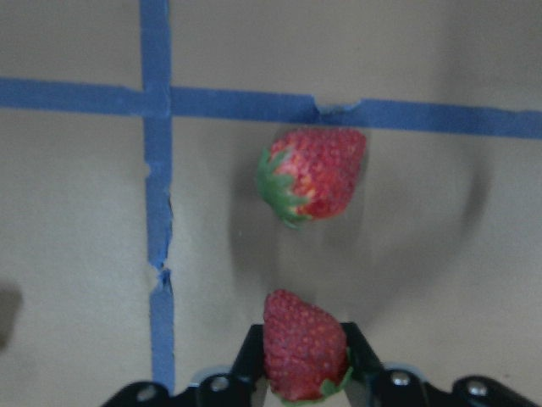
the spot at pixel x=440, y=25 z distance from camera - 0.132 m
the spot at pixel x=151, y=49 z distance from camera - 0.132 m
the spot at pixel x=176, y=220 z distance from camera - 0.149 m
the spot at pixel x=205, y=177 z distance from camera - 0.145 m
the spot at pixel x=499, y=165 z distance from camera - 0.146 m
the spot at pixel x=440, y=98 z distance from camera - 0.139 m
